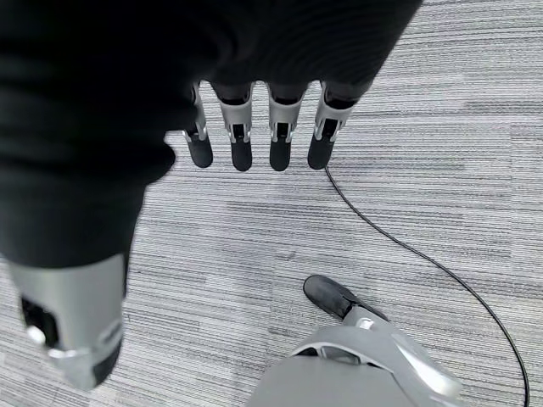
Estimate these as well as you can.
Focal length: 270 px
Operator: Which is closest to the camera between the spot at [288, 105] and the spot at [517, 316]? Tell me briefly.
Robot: That's the spot at [288, 105].
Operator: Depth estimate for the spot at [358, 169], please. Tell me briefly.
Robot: The spot at [358, 169] sits about 611 mm away.
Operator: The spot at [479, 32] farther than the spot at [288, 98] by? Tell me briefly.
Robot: About 456 mm further away.
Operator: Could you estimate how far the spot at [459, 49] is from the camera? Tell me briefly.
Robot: The camera is 591 mm from the spot at [459, 49].
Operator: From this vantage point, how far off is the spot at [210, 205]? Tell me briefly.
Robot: Around 698 mm.
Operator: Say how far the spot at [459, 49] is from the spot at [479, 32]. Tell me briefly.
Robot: My estimate is 57 mm.
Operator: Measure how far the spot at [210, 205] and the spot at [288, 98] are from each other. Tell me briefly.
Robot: My estimate is 588 mm.
